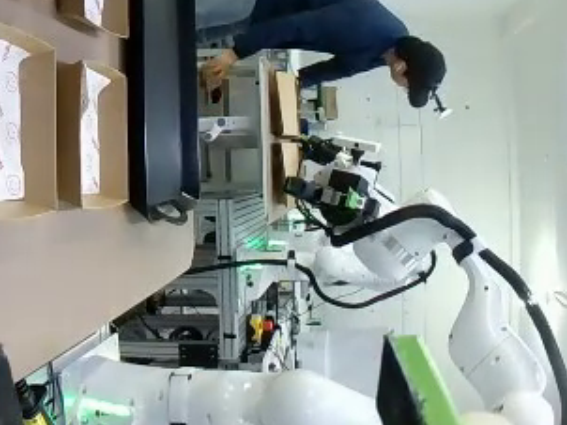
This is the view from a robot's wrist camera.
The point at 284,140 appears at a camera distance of 2.46m.
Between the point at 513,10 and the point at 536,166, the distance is 1.18m.
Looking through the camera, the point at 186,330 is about 2.75m away.
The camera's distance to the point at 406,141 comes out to 4.85m.
